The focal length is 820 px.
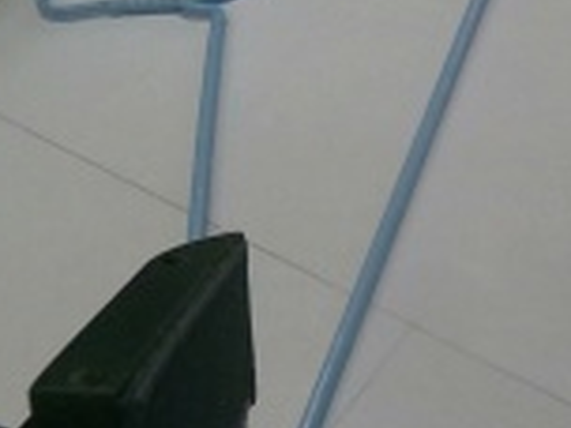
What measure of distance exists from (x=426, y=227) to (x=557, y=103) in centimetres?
5.4

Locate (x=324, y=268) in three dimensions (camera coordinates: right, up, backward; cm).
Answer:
(1.1, -1.4, -21.5)

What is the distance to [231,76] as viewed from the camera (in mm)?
287

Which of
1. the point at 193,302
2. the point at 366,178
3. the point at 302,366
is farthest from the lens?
the point at 366,178

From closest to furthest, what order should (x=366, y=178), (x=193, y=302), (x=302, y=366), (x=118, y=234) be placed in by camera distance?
(x=193, y=302)
(x=302, y=366)
(x=366, y=178)
(x=118, y=234)

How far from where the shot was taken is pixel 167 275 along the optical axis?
0.09 m

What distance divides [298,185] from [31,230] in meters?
0.09

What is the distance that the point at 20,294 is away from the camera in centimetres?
25.2

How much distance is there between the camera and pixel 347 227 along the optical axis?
0.22 m

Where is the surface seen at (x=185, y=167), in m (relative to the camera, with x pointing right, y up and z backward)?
(-0.029, 0.014, -0.264)

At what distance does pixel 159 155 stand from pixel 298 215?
0.06m

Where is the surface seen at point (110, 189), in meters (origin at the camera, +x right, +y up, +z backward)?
(-0.052, 0.007, -0.269)

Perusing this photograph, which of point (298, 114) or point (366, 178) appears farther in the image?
point (298, 114)

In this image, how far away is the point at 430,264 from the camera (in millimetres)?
203

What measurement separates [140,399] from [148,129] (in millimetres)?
219

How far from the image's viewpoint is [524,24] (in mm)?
250

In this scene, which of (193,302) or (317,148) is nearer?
(193,302)

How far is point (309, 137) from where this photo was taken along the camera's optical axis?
0.827 ft

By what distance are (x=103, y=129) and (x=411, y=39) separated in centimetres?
10.8

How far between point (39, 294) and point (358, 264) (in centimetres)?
9.6

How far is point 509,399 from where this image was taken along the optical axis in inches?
6.73

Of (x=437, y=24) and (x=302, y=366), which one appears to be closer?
(x=302, y=366)

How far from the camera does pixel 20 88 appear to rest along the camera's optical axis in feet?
1.07
